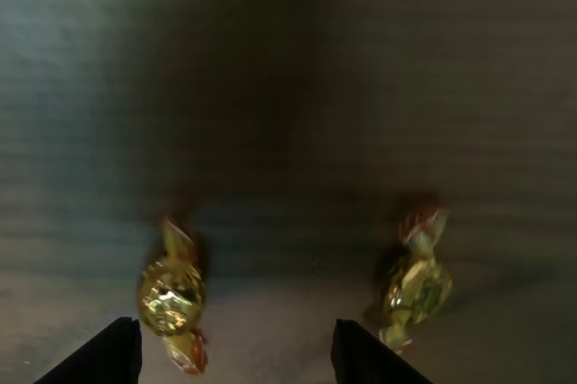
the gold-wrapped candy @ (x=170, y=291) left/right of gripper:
Left
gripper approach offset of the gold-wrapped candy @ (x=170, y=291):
0.014 m
